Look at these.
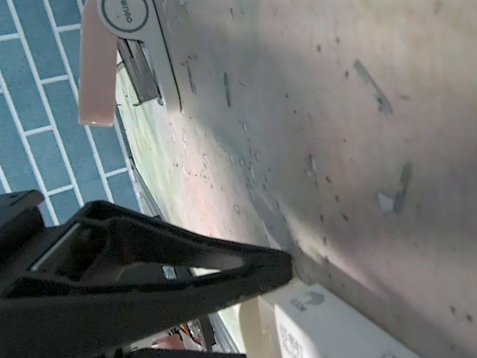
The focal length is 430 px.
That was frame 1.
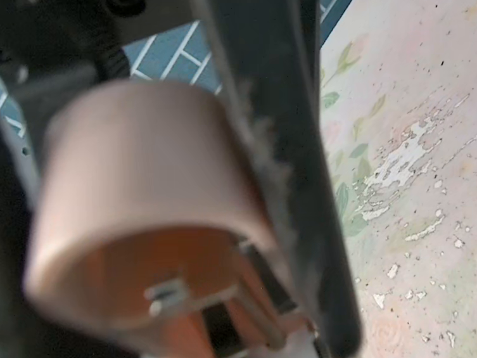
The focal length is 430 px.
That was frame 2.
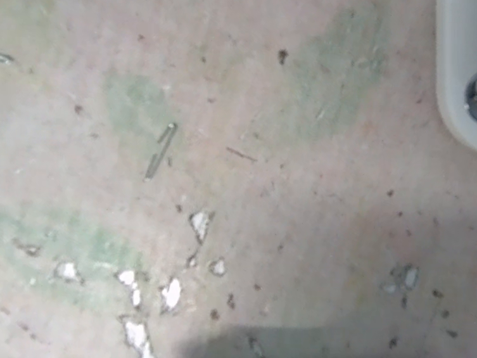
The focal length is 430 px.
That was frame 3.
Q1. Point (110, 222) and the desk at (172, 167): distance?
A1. 1.8 centimetres

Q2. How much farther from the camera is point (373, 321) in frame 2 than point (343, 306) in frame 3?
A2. 24.8 centimetres

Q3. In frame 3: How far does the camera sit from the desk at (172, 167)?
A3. 9.5 centimetres

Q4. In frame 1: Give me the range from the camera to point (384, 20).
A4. 6.6 centimetres

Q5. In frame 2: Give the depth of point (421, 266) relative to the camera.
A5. 31.7 centimetres

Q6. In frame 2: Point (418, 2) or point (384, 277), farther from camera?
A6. point (418, 2)

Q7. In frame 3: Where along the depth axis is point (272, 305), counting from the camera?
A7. 9.6 centimetres

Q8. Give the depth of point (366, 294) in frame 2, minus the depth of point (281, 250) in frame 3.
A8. 26.5 centimetres

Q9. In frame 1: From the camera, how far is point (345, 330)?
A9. 9.9 centimetres

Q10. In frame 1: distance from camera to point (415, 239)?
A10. 7.6 centimetres

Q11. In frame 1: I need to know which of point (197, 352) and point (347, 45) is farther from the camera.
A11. point (197, 352)

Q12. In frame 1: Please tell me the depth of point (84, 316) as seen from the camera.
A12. 11.2 centimetres

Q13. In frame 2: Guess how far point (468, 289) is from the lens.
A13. 27.4 centimetres

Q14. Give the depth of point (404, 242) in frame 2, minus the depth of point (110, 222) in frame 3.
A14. 24.4 centimetres

